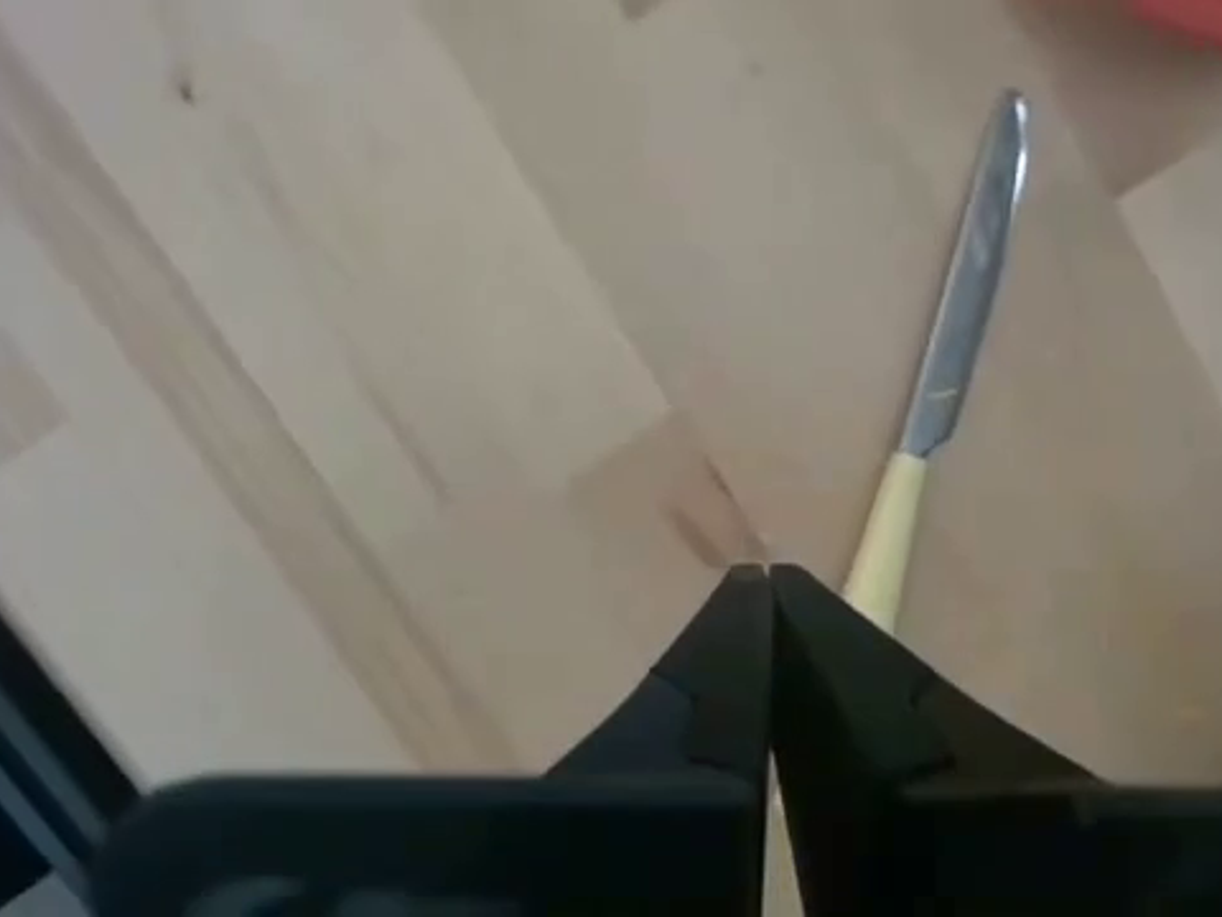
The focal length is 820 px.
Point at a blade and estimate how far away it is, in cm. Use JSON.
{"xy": [1004, 154], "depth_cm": 23.2}
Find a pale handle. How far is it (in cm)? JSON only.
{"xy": [874, 587], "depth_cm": 24.3}
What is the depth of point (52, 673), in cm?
23.3
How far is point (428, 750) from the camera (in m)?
0.242
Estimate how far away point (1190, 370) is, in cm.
24.3
